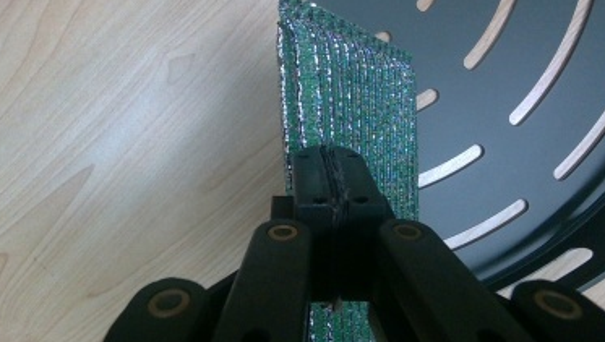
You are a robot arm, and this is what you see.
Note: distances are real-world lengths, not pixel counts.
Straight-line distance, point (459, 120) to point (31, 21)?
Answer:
Around 24.1 cm.
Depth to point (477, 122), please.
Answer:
That's 19.6 cm.
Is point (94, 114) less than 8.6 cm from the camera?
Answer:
no
